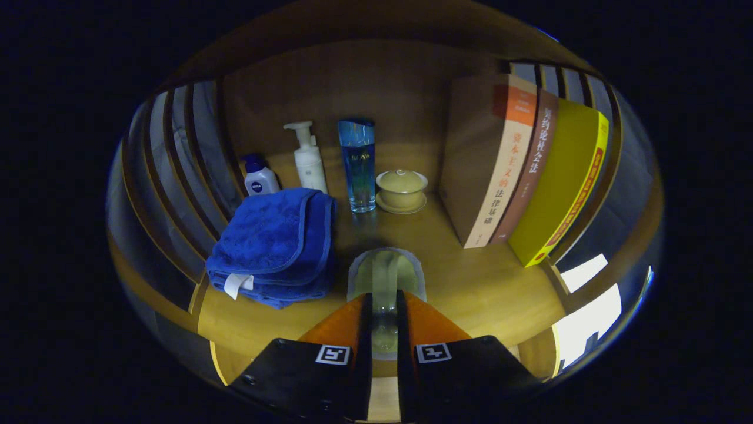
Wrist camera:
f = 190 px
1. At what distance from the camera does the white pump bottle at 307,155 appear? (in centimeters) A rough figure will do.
28 cm from the camera.
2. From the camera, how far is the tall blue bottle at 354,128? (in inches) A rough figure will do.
It's about 9 in away.
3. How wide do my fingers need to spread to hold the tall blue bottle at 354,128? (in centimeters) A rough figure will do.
That'd be about 5 cm.
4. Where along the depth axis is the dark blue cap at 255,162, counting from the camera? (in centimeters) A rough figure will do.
Depth: 27 cm.
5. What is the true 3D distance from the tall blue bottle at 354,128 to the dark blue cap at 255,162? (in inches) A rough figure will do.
Roughly 8 in.
